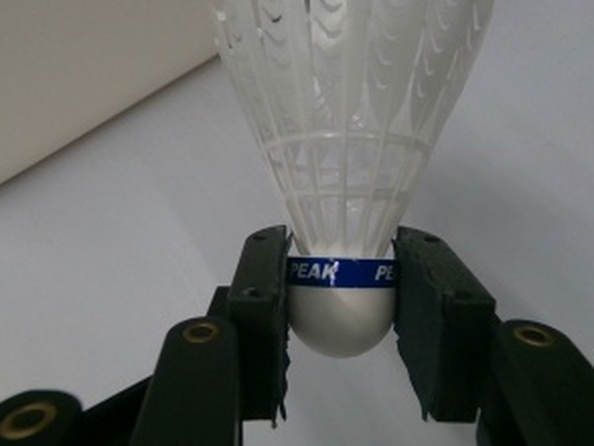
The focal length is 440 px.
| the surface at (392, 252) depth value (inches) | 3.9 |
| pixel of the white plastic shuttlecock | (349, 169) |
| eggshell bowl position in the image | no eggshell bowl visible |
